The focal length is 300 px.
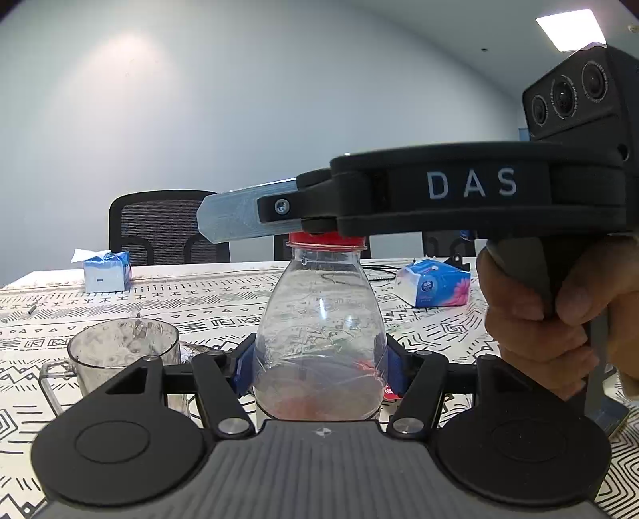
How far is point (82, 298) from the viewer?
1.606ft

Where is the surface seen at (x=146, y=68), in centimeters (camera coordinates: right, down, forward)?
(-113.6, -131.6, 130.1)

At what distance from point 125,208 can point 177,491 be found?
3.751ft

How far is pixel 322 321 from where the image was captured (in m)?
0.115

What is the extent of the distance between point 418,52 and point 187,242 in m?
2.698

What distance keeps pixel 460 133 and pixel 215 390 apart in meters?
3.102

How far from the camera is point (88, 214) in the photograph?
4.351 feet

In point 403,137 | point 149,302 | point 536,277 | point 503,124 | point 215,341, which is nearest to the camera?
point 536,277

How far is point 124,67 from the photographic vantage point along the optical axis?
48.20 inches

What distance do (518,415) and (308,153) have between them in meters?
2.012

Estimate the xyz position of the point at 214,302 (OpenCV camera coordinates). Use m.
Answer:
(-0.216, 0.057, 0.558)

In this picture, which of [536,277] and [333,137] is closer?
[536,277]

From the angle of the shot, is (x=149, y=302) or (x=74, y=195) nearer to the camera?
(x=149, y=302)

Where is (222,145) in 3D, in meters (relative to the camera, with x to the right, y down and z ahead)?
(-0.625, -0.789, 1.639)

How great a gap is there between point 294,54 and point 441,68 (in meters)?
1.586

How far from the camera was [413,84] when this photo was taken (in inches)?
84.90

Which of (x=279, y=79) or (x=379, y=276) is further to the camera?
(x=279, y=79)

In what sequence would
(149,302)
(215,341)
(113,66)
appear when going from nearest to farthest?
(215,341) → (149,302) → (113,66)

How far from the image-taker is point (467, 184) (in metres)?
0.058

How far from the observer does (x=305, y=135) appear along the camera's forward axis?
72.81 inches

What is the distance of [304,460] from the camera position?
51mm

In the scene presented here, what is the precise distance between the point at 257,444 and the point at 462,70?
361.7cm

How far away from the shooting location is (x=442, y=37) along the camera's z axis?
6.970ft
